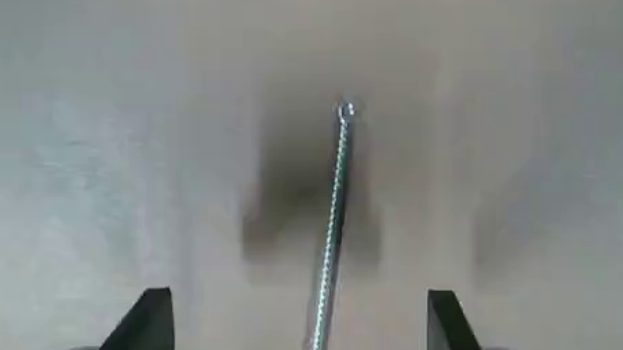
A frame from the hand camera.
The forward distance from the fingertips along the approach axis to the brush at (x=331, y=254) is 2 centimetres.
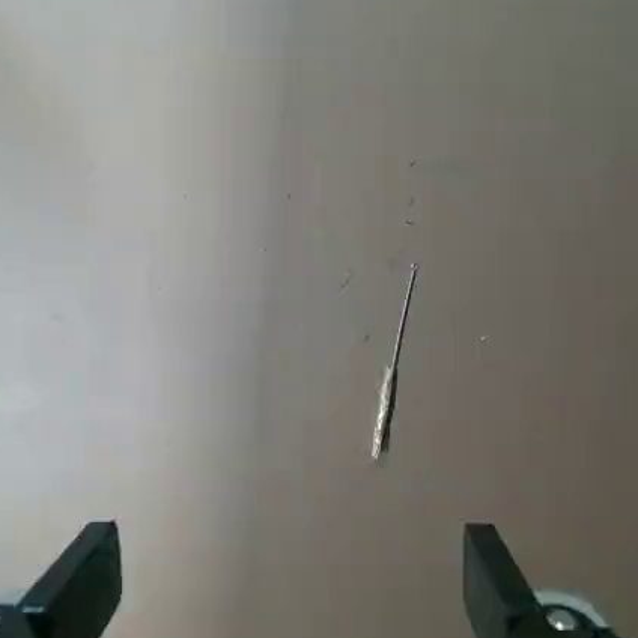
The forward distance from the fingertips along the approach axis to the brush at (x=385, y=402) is 42 centimetres.
